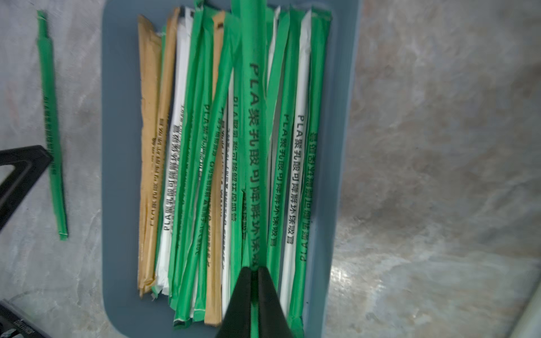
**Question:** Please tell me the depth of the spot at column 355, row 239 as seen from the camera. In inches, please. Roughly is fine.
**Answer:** The depth is 5 in.

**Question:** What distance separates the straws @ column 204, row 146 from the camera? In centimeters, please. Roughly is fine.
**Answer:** It's about 15 cm away.

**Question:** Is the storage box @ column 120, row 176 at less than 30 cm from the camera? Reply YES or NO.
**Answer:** YES.

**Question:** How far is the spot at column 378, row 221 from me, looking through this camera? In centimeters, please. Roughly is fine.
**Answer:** It's roughly 13 cm from the lens.

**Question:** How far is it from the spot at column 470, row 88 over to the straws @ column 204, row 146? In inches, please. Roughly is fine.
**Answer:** I'd say 7 in.

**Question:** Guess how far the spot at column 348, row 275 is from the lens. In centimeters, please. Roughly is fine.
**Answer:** It's about 14 cm away.

